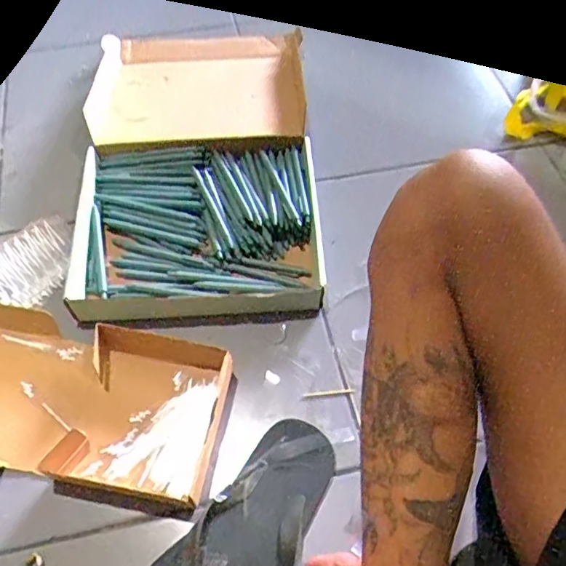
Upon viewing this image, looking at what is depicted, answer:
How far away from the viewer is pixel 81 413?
23.77 inches

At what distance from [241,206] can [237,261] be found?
72 millimetres

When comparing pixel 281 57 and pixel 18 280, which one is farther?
pixel 281 57

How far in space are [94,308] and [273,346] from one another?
21.5 centimetres

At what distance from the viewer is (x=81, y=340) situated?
2.088ft

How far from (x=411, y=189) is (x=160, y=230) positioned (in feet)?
1.224

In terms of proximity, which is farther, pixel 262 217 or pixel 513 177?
pixel 262 217

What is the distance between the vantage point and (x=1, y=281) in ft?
2.251

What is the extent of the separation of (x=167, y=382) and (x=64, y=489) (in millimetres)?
148

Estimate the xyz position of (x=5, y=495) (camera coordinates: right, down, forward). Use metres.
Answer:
(-0.282, 0.216, 0.556)

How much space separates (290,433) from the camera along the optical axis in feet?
1.899

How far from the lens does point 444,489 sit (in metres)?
0.391

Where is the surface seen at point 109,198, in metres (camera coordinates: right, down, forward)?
(-0.229, -0.112, 0.721)

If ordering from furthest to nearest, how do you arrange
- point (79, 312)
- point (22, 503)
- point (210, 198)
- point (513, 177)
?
point (210, 198)
point (79, 312)
point (22, 503)
point (513, 177)

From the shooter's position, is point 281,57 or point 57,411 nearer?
point 57,411

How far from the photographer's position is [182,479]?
0.558 meters

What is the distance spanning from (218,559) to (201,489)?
6.6cm

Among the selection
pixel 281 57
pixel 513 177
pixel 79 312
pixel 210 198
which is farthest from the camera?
pixel 281 57

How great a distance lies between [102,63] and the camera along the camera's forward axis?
2.789 ft

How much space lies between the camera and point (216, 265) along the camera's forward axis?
680 millimetres

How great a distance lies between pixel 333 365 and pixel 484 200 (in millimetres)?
278

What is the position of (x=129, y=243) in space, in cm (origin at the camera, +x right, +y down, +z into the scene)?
(-19.5, -5.0, 69.6)

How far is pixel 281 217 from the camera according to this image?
2.240 feet
